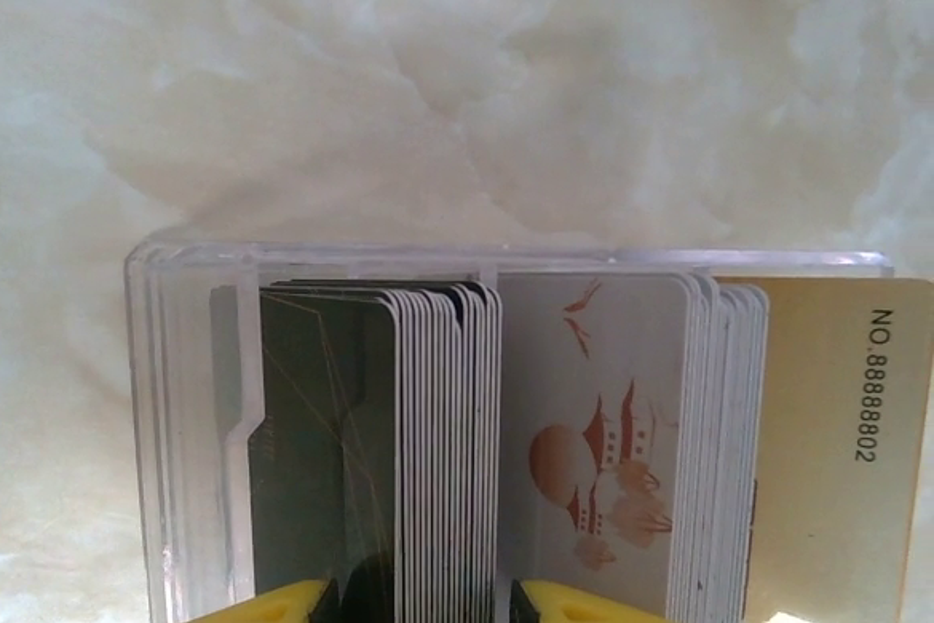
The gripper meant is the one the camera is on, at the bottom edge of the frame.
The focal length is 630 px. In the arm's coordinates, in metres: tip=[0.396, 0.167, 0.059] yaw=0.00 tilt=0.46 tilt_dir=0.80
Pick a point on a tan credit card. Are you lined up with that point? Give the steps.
Tan credit card: at (846, 379)
Where the gripper would land: (427, 611)
Offset right in the picture ≈ 0.066 m
Offset up in the picture ≈ 0.034 m
Picture right, in the arm's axes = (cos(yaw), sin(yaw)) = (cos(0.00), sin(0.00)) = (1.000, 0.000)
Picture up, in the arm's axes = (-sin(yaw), cos(yaw)) = (0.000, 1.000)
Move = offset right × picture right + offset up × picture up = 0.066 × (1.000, 0.000) + 0.034 × (0.000, 1.000) = (0.066, 0.034) m
Goal = tip + move = (0.396, 0.167) + (0.066, 0.034) = (0.462, 0.201) m
Length of the move = √(0.066² + 0.034²) = 0.074 m
Lined up (within 0.02 m)? 0.074 ≥ 0.02, so no
